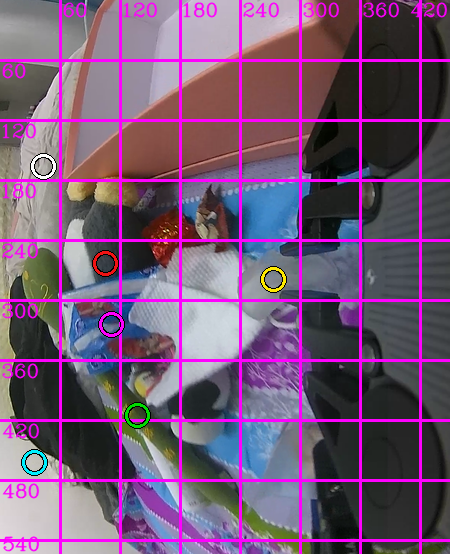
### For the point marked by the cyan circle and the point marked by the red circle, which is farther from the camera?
point marked by the cyan circle

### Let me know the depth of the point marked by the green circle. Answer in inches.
11.8

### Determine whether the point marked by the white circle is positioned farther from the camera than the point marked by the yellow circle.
Yes

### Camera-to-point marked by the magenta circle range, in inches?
10.1

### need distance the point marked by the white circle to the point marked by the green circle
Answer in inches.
23.3

